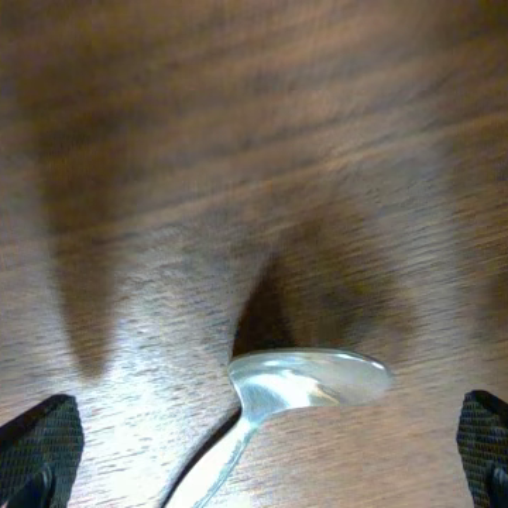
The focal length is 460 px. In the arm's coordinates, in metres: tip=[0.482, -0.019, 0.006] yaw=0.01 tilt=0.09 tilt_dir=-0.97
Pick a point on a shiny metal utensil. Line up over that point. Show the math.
Shiny metal utensil: pixel (287, 380)
Spot straight below the gripper: (267, 393)
Offset right in the image ≈ 0.004 m
Offset up in the image ≈ 0.005 m
Image right, in the arm's axes = (cos(yaw), sin(yaw)) = (cos(0.01), sin(0.01)) = (1.000, 0.010)
Image up, in the arm's axes = (-sin(yaw), cos(yaw)) = (-0.010, 1.000)
Move = offset right × image right + offset up × image up = 0.004 × (1.000, 0.010) + 0.005 × (-0.010, 1.000) = (0.004, 0.005) m
Goal = tip + move = (0.482, -0.019) + (0.004, 0.005) = (0.486, -0.014) m
Length of the move = √(0.004² + 0.005²) = 0.006 m
Lined up already (within 0.02 m)? 0.006 < 0.02, so yes
